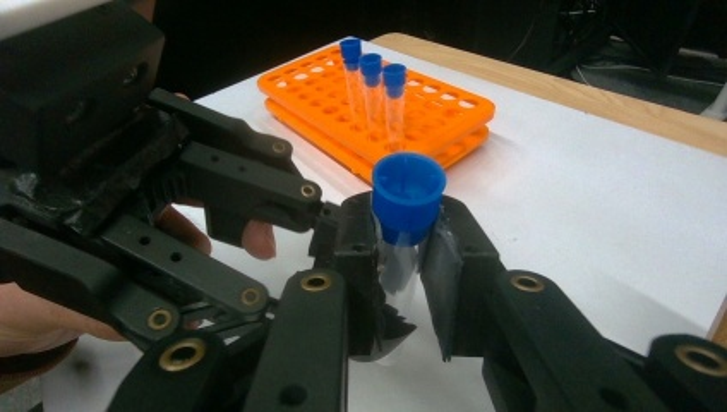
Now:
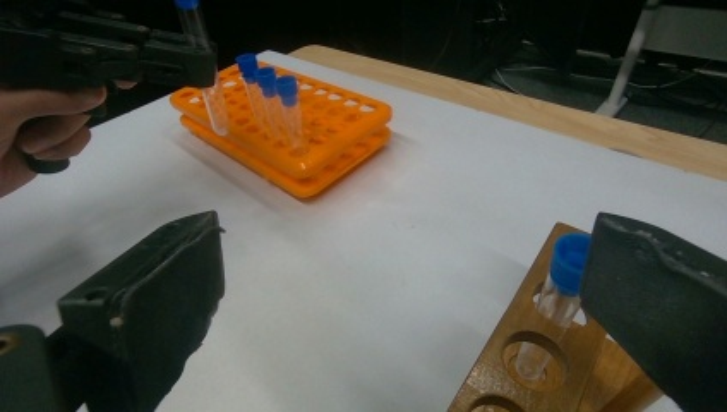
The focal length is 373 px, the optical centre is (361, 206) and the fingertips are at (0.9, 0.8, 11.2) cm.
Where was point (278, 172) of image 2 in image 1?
[368, 166]
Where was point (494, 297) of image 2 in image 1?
[624, 336]
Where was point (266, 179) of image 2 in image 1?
[353, 172]
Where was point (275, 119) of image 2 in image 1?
[373, 110]
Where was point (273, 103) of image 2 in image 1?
[375, 93]
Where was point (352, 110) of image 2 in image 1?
[450, 105]
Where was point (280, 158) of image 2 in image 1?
[371, 152]
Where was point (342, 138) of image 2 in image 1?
[440, 135]
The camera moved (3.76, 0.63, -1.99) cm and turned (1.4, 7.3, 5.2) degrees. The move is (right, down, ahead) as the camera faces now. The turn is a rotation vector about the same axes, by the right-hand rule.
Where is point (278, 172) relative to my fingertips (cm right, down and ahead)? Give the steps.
Match in image 1: (368, 166)
Lens distortion: small
Without the rotation = (368, 166) rotated by (-1.4, -7.3, -5.2) degrees = (317, 177)
Shift in x = 317 - 278 = 39 px
Pixels from centre = 317 - 361 = -44 px
Depth = (focal length * move right - pixels from centre * move ahead) / shift = (373 * 3.76 - (-44) * (-1.99)) / 39 = (1402.48 - 87.56) / 39 = 1314.92 / 39 = 33.7 cm
Right of the camera = (x - centre x) * depth / focal length = (278 - 361) * 33.7 / 373 = -7.5 cm
Down from the camera = (y - centre y) * depth / focal length = (172 - 206) * 33.7 / 373 = -3.1 cm
From the fingertips = (right, down, depth) - fingertips = (-7.5, -3.1, 33.7) - (0.9, 0.8, 11.2) = (-8.4, -3.9, 22.5) cm
Would closing now pinch that exact spot? no
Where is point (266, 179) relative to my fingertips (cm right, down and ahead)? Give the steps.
Match in image 1: (353, 172)
Lens distortion: small
Without the rotation = (353, 172) rotated by (-1.4, -7.3, -5.2) degrees = (303, 184)
Shift in x = 303 - 266 = 37 px
Pixels from centre = 303 - 361 = -58 px
Depth = (focal length * move right - pixels from centre * move ahead) / shift = (373 * 3.76 - (-58) * (-1.99)) / 37 = (1402.48 - 115.42) / 37 = 1287.06 / 37 = 34.8 cm
Right of the camera = (x - centre x) * depth / focal length = (266 - 361) * 34.8 / 373 = -8.9 cm
Down from the camera = (y - centre y) * depth / focal length = (179 - 206) * 34.8 / 373 = -2.5 cm
From the fingertips = (right, down, depth) - fingertips = (-8.9, -2.5, 34.8) - (0.9, 0.8, 11.2) = (-9.8, -3.3, 23.6) cm
Would closing now pinch that exact spot? no
